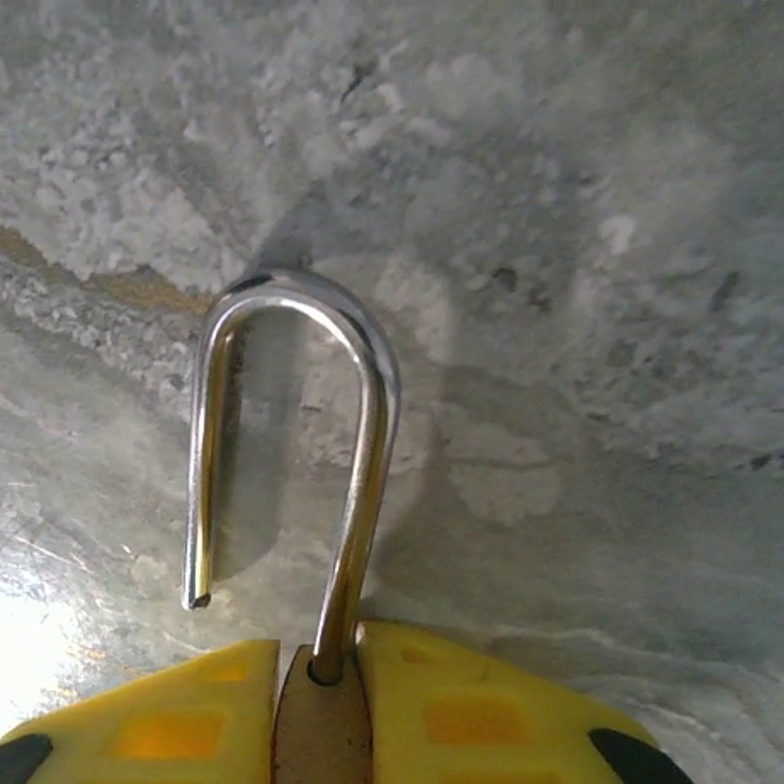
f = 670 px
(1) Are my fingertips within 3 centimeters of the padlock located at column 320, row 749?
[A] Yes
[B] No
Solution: [A] Yes
